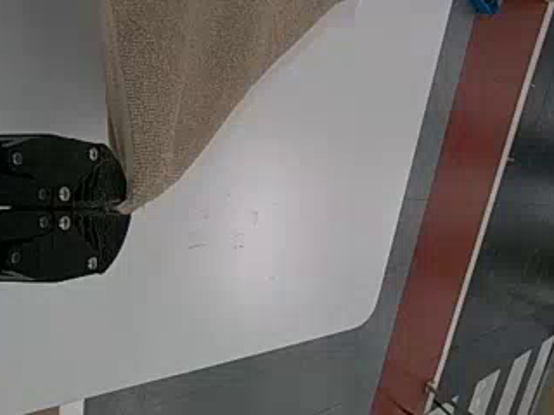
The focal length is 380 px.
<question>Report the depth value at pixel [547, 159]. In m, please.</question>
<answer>around 3.342 m</answer>
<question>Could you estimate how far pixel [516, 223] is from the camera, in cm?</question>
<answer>around 327.9 cm</answer>
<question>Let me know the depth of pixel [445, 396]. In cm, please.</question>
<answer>around 333.8 cm</answer>
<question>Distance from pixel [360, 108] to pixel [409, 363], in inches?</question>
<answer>around 105.8 in</answer>
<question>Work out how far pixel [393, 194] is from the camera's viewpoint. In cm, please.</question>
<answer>around 52.8 cm</answer>
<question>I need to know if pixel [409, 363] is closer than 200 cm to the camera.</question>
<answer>nope</answer>
